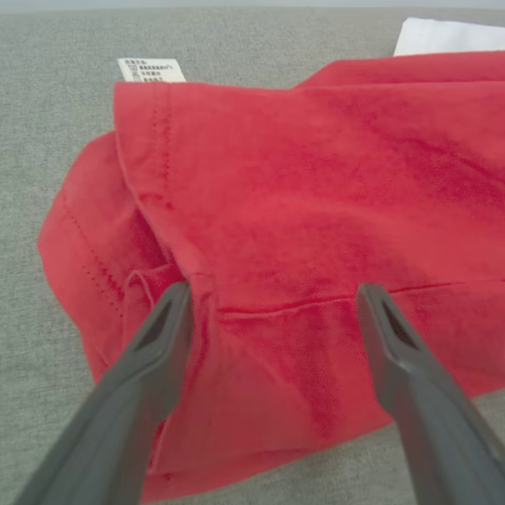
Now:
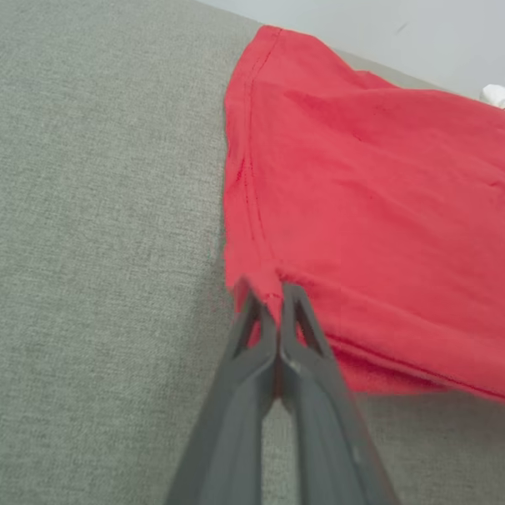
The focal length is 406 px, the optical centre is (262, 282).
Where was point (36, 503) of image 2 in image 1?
out of view
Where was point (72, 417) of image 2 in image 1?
out of view
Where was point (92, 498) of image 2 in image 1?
out of view
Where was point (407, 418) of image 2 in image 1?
out of view
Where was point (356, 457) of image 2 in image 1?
on the gripper
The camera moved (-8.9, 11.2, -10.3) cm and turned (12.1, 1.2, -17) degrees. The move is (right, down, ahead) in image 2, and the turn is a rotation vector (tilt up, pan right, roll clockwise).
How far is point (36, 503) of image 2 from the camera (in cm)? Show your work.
Match in image 1: out of view, so can't triangulate
Depth by eye ≈ 12.3 cm
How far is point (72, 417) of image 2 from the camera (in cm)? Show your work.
Match in image 1: out of view, so can't triangulate
Depth by eye ≈ 13.8 cm
